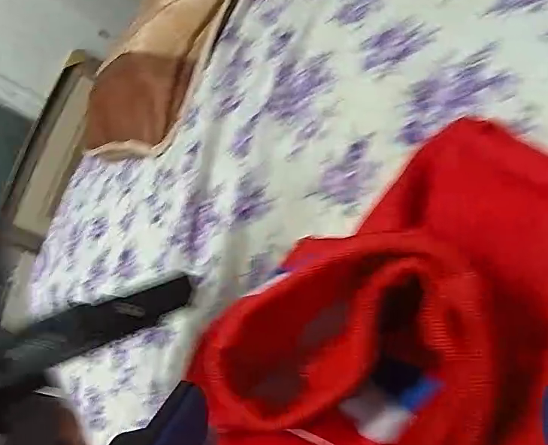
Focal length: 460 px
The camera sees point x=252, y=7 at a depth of 51 cm.
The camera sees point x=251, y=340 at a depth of 20 cm.
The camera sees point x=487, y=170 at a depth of 19 cm.
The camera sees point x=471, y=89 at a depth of 22 cm.
